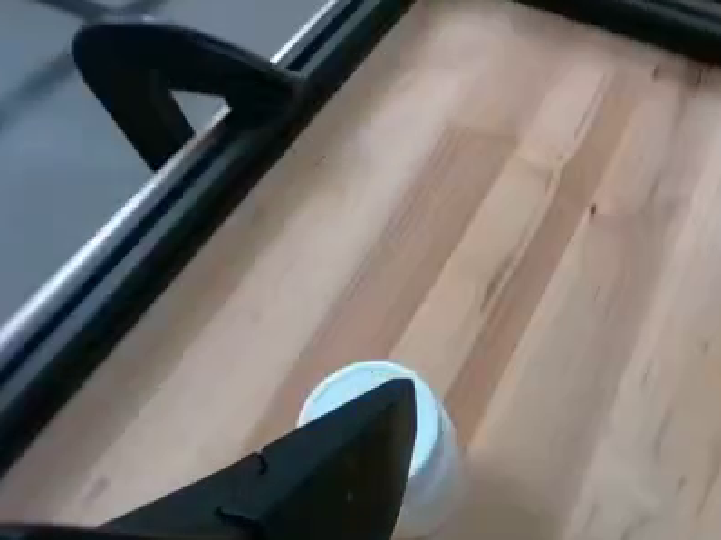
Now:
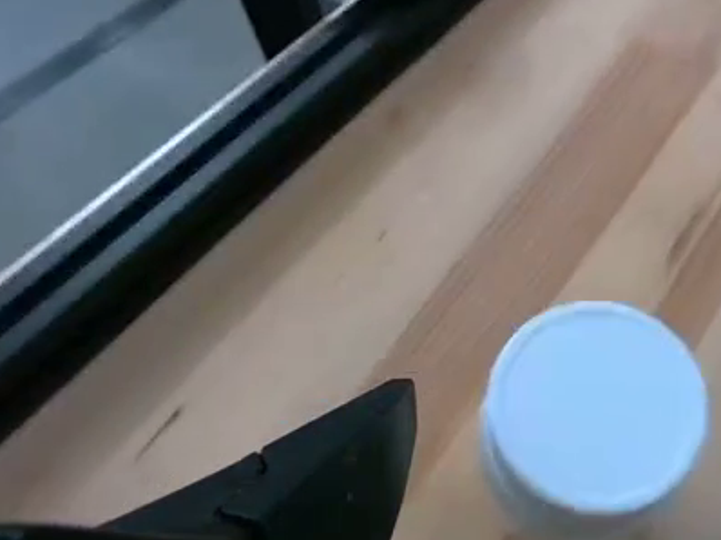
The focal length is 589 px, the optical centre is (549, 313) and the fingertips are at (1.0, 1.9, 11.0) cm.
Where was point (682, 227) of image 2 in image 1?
[492, 276]
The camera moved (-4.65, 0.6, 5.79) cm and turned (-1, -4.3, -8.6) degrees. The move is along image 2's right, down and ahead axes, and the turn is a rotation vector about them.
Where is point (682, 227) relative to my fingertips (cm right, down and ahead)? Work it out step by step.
Same point in image 1: (492, 276)
Lens distortion: small
Corrected for the turn = (492, 276) rotated by (1, 4.3, 8.6) degrees = (543, 261)
Parallax in x = 543 - 682 = -139 px
Pixels from centre = 543 - 549 = -6 px
Depth = (focal length * move right - pixels from centre * move ahead) / parallax = (589 * (-4.65) - (-6) * 5.79) / (-139) = (-2738.85 - (-34.74)) / (-139) = -2704.11 / (-139) = 19.5 cm
Right of the camera = (x - centre x) * depth / focal length = (682 - 549) * 19.5 / 589 = 4.4 cm
Down from the camera = (y - centre y) * depth / focal length = (227 - 313) * 19.5 / 589 = -2.8 cm
From the fingertips = (right, down, depth) - fingertips = (4.4, -2.8, 19.5) - (1.0, 1.9, 11.0) = (3.4, -4.7, 8.5) cm
Between the fingers? no
